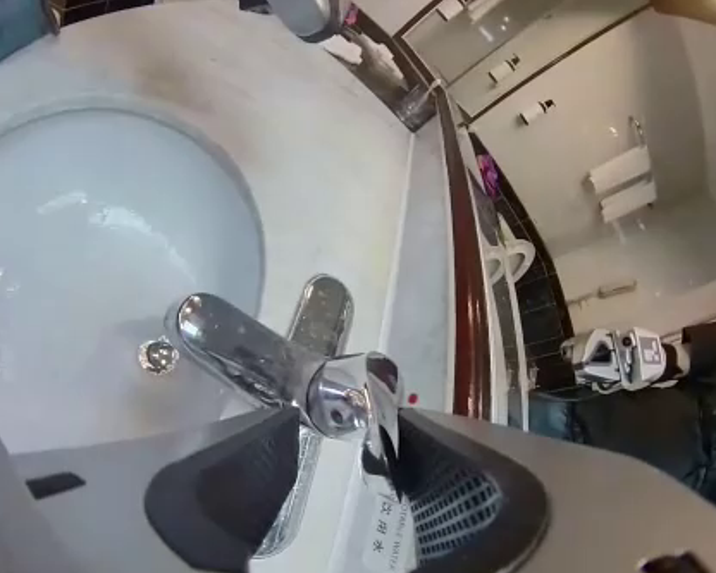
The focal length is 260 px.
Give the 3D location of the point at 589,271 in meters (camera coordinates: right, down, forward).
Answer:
(1.449, -0.083, 1.330)

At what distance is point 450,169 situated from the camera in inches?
16.67

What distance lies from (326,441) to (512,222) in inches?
64.31

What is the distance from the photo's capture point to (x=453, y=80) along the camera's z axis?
3.318 ft

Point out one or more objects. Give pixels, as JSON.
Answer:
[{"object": "lever", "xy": [341, 391]}]

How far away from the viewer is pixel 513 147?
111.8 centimetres

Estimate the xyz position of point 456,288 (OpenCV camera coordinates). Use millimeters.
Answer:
(107, 2, 273)

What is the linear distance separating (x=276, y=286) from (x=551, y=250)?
1.903 meters

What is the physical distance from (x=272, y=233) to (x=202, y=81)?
0.248 m

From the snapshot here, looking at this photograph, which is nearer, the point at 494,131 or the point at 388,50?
the point at 388,50

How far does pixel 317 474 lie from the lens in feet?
0.684

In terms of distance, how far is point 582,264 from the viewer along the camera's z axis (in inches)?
54.43

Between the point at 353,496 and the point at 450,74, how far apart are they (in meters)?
1.533

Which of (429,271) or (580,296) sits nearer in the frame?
(429,271)

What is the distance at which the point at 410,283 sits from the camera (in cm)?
34.6

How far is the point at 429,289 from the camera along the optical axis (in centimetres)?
30.9

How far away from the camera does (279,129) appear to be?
32.6cm

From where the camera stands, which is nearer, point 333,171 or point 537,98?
point 333,171
